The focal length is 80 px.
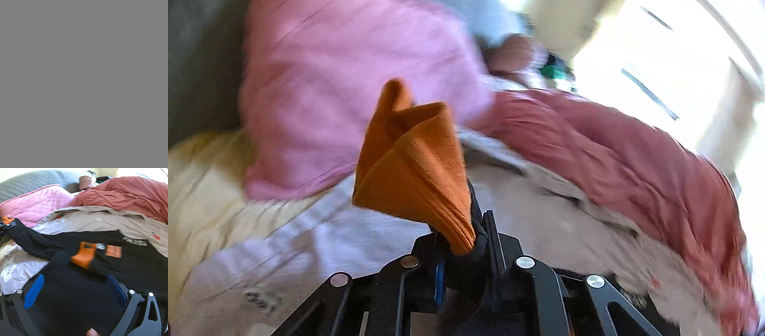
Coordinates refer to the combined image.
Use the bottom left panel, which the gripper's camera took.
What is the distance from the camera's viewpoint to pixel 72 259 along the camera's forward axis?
0.214 metres

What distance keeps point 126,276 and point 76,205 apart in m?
0.680

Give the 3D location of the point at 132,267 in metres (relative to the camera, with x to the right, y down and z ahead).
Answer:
(0.132, 0.040, 0.183)

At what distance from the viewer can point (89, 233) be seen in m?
0.296

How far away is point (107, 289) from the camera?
153 millimetres

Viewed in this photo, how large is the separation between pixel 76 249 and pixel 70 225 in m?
0.191

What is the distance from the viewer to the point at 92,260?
0.202 meters

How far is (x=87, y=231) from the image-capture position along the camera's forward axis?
31.2 cm

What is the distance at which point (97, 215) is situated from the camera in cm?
42.7

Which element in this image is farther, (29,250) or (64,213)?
(64,213)

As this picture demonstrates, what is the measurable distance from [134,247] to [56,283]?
10.16 inches

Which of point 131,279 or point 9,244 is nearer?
point 131,279

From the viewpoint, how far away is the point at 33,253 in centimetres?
24.8

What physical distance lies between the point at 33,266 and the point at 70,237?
171 millimetres

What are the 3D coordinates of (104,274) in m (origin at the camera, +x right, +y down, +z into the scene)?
(0.047, 0.051, 0.173)

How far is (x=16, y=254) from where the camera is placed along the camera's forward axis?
0.262m

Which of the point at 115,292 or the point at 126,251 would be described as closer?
the point at 115,292
